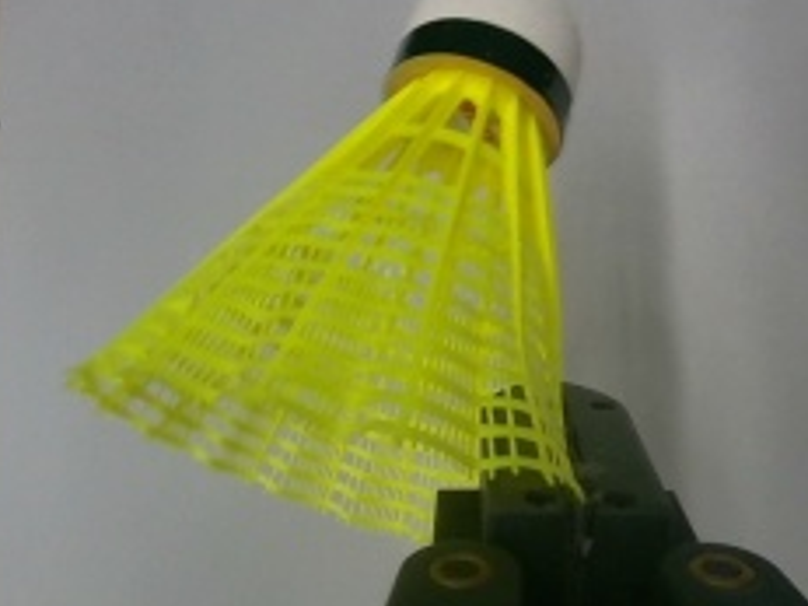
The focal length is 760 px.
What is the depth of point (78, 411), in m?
0.193
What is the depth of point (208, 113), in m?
0.201
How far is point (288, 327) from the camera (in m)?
0.078
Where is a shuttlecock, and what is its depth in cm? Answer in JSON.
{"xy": [341, 366], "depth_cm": 8.0}
